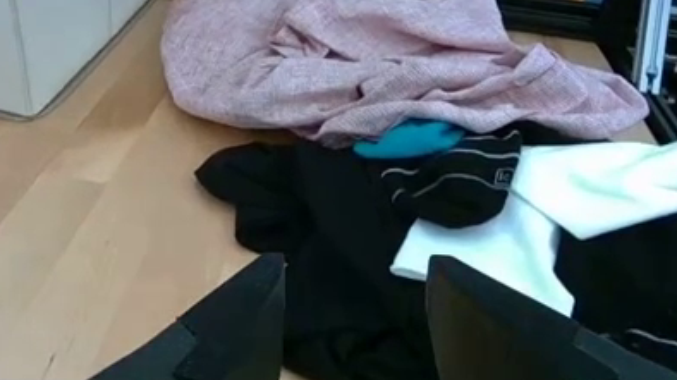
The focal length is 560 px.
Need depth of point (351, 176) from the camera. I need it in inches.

13.4 in.

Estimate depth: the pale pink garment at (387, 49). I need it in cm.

43.5 cm.

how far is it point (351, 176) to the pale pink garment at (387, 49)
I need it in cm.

14.1 cm.

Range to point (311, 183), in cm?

34.7 cm.

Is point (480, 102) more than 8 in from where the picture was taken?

Yes.

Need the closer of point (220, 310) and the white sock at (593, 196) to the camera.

Point (220, 310).

